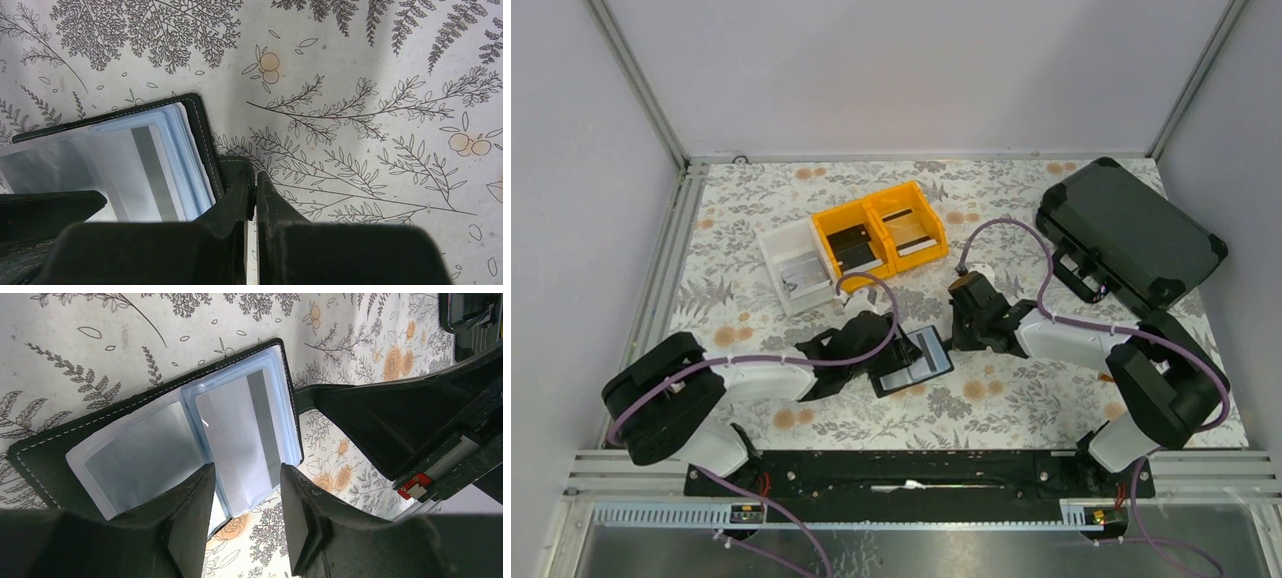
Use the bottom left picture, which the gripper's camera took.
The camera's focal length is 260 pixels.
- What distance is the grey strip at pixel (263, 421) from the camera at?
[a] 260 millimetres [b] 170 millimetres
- b
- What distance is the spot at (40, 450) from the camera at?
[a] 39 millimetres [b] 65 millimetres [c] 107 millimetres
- c
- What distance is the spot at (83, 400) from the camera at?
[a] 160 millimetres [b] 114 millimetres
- b
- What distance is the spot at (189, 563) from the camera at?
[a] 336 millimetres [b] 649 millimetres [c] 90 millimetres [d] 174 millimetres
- c
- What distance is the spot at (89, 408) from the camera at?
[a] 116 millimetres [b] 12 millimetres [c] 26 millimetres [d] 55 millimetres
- a
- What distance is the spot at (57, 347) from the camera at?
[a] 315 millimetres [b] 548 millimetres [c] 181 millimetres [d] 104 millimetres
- d
